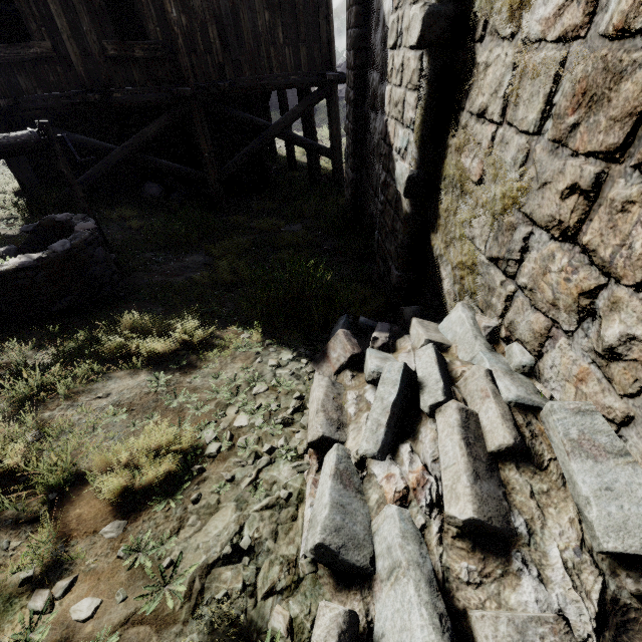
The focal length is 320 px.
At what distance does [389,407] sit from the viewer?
2.23 m

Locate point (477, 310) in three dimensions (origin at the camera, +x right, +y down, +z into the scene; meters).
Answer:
(1.44, -0.10, 2.94)

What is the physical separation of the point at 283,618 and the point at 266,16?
12408 millimetres

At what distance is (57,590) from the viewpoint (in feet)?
5.49

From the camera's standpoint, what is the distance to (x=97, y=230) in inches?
200

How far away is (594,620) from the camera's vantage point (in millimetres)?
1384

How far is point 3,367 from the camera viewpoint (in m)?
3.32

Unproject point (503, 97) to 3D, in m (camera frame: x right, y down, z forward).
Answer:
(1.35, -1.66, 2.38)

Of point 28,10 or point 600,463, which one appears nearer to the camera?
point 600,463

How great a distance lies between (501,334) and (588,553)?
1.54 meters

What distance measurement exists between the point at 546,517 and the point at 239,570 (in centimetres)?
167

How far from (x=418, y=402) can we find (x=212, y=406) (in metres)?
1.82

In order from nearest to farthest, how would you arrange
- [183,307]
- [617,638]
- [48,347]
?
[617,638] → [48,347] → [183,307]

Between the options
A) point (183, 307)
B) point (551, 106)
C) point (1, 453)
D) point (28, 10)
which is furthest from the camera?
point (28, 10)

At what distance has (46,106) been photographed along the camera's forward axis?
769cm

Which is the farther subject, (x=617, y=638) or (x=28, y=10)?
(x=28, y=10)

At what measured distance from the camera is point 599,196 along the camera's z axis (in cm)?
169

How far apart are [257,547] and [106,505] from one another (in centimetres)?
105

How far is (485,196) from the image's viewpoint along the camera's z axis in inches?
105

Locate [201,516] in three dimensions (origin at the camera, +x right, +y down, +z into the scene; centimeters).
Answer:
(-77, 125, 205)

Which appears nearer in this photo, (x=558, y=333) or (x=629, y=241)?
(x=629, y=241)

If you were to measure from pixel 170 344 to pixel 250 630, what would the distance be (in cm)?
283

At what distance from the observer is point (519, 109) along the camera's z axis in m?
2.23
